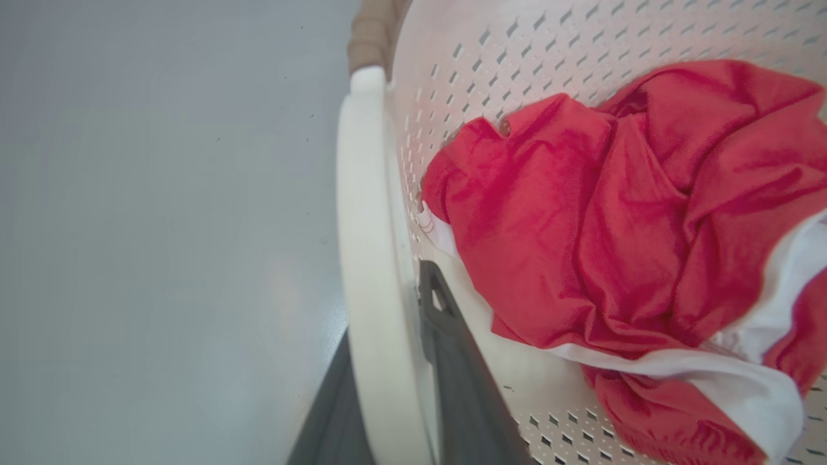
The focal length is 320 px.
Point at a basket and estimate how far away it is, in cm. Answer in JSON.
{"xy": [498, 70], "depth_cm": 16.6}
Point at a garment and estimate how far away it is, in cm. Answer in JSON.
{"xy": [633, 212], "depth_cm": 17.7}
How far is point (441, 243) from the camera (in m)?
0.21
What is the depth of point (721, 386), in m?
0.14
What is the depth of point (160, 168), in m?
0.20
